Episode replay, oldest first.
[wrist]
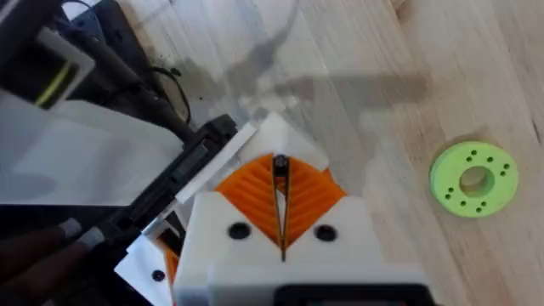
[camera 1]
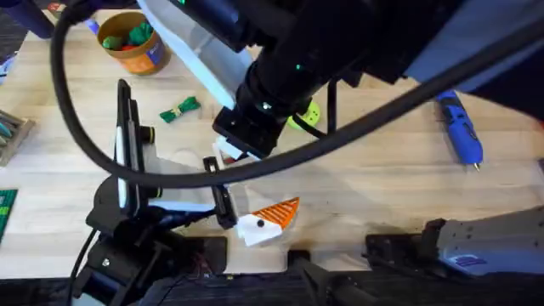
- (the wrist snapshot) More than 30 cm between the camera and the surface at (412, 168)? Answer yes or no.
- yes
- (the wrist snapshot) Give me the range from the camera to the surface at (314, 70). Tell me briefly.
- Approximately 36.7 cm.
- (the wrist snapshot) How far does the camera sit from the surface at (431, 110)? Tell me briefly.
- Approximately 36.2 cm.
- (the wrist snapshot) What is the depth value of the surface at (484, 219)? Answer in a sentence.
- The camera is 38.3 cm from the surface at (484, 219).
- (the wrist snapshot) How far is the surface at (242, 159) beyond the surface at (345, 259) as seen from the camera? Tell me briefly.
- About 9.9 cm further away.
